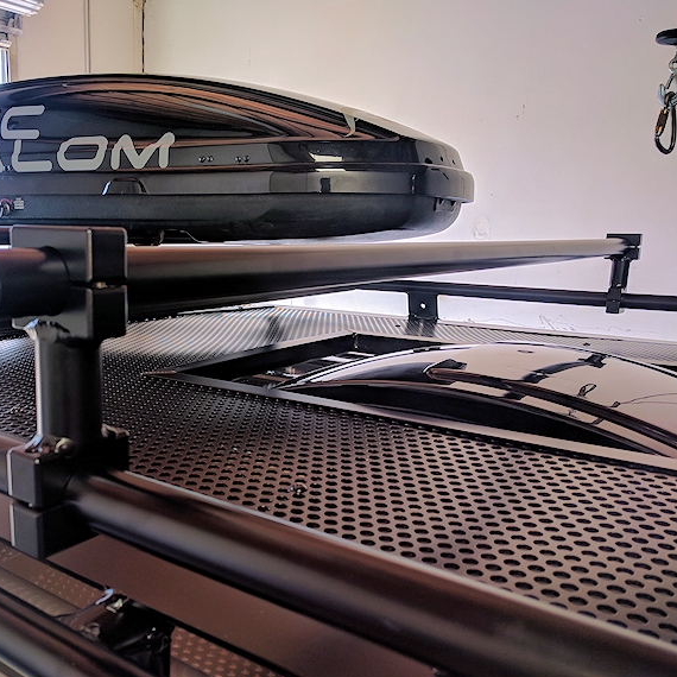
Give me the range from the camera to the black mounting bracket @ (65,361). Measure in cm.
53.1 cm
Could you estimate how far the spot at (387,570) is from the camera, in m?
0.441 m
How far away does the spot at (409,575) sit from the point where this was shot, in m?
0.436 m
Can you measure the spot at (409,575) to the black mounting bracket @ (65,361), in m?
0.217 m
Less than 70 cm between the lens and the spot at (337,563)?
Yes
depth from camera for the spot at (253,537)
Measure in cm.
47.6 cm
